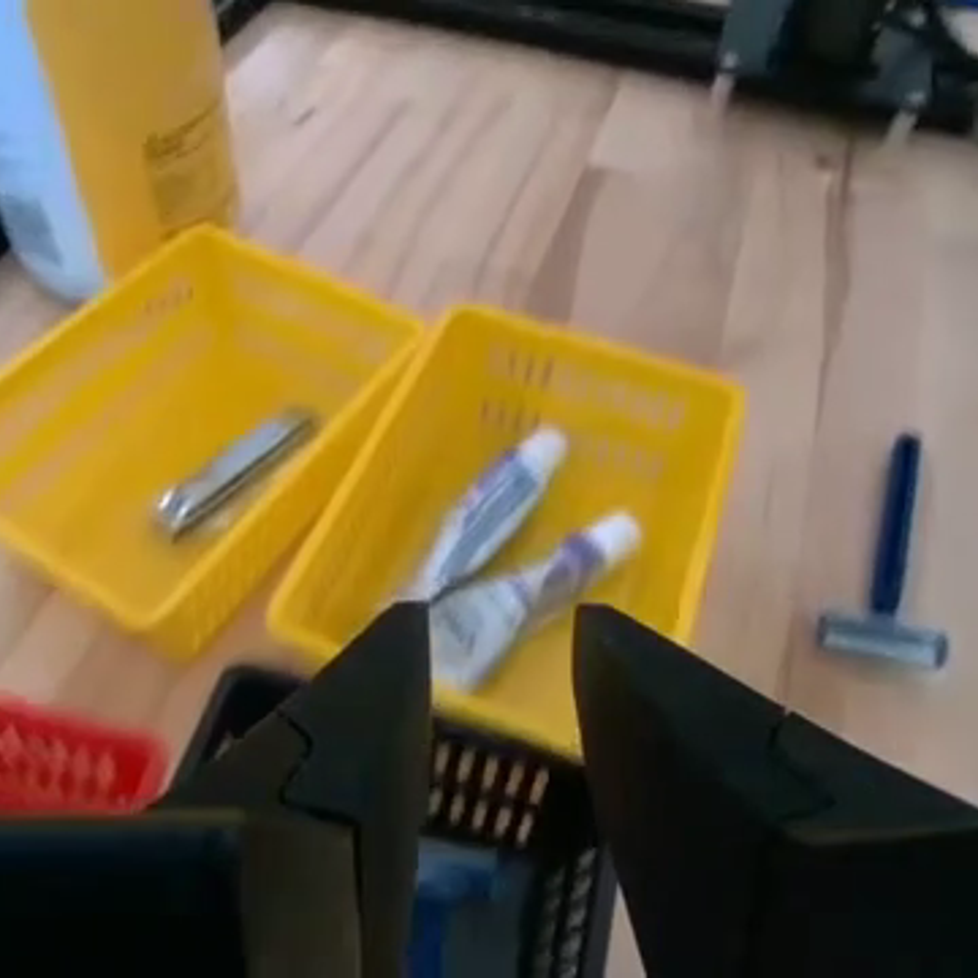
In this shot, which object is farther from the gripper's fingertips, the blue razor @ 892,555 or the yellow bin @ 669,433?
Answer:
blue razor
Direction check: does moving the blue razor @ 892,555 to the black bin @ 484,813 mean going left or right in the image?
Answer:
left
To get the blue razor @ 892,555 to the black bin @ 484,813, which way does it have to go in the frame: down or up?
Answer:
down
